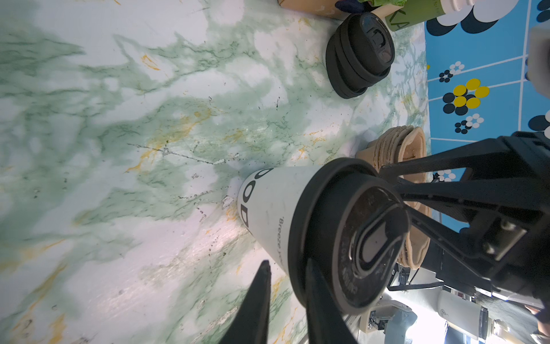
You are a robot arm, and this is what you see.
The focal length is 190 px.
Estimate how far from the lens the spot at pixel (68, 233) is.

11.9 cm.

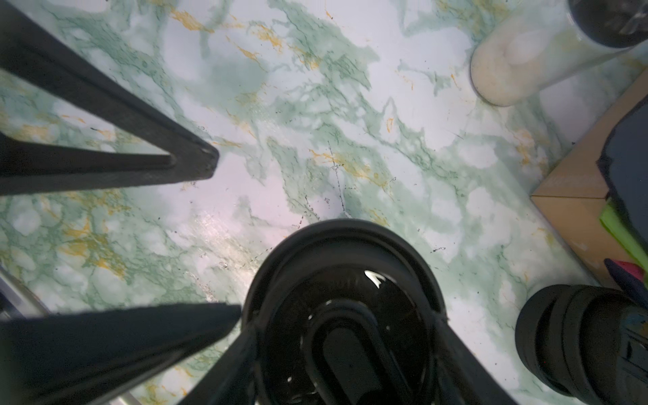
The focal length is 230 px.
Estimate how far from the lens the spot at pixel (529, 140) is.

21.5 cm.

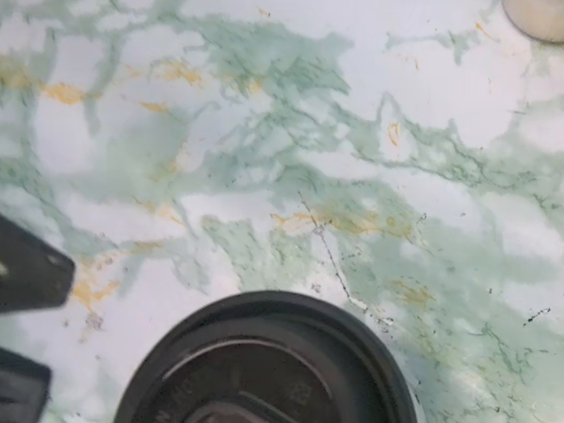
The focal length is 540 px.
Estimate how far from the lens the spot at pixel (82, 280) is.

33.6 cm.

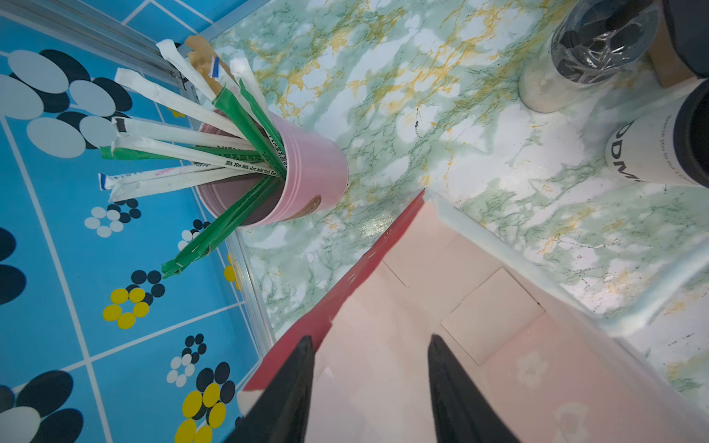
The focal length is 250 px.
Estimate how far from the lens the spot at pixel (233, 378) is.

41.0 cm.

